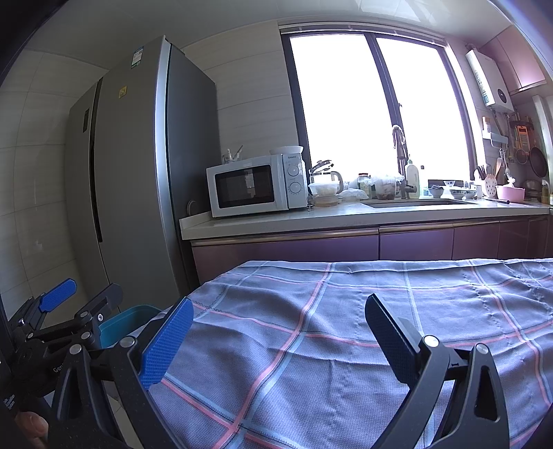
point column 203, row 68 distance from lens	109.3 centimetres
d(point column 399, row 250, point column 366, row 143)	85.0 centimetres
distance from point column 408, row 264 to point column 165, row 301	87.8 centimetres
